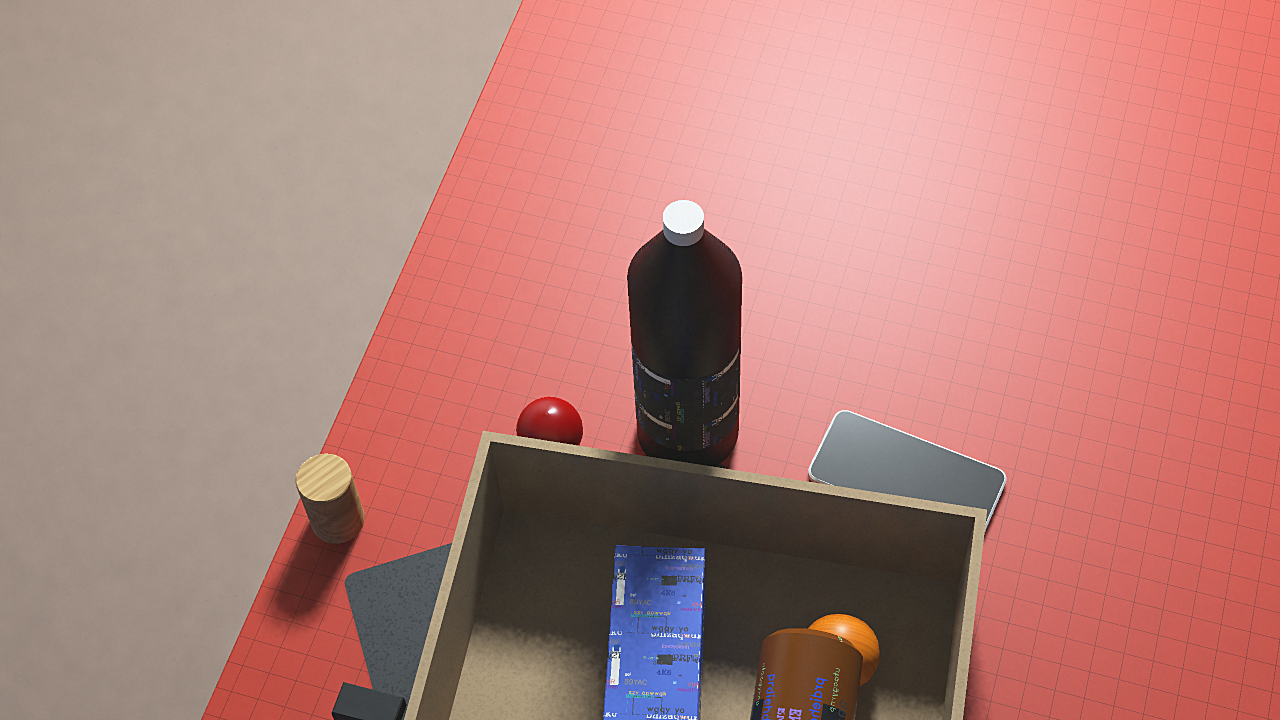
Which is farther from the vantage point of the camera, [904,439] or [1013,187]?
[1013,187]

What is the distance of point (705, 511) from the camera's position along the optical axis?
159.3cm

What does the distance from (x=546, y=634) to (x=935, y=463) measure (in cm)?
35.9

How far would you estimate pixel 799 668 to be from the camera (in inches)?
57.04

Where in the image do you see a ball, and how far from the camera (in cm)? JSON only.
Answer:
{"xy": [550, 421], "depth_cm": 164.4}

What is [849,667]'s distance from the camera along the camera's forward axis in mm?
1461

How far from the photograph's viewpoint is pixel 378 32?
10.380ft

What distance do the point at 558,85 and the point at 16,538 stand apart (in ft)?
4.009

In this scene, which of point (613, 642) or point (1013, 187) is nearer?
point (613, 642)

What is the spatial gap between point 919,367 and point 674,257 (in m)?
0.361

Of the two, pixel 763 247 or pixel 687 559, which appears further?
pixel 763 247

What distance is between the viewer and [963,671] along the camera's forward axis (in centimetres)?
144.7

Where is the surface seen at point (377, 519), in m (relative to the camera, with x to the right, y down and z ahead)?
(-0.222, 0.135, 1.664)

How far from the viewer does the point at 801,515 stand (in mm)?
1566

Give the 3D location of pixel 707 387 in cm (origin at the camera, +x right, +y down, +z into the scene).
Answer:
(5.4, 2.2, 156.2)

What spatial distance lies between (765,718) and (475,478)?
29.7cm

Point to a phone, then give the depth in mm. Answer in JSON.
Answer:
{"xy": [902, 465], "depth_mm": 1666}

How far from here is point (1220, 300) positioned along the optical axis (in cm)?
175.3

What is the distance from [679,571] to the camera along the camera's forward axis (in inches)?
59.87
